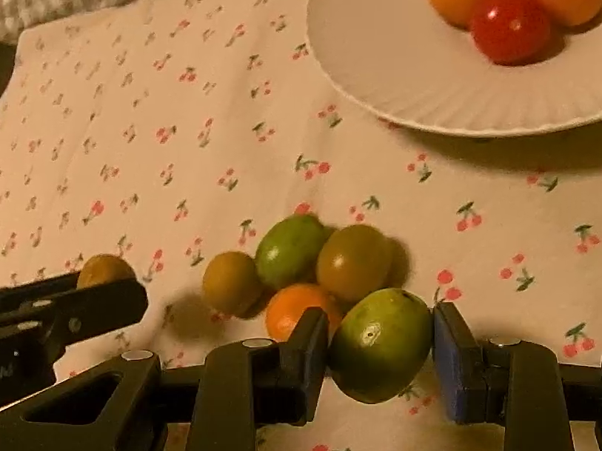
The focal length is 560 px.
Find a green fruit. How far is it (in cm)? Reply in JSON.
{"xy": [381, 344], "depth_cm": 12.5}
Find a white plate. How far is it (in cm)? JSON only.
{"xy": [381, 47], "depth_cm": 26.4}
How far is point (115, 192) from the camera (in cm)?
31.1
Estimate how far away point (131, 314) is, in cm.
18.3
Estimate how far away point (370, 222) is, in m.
0.24
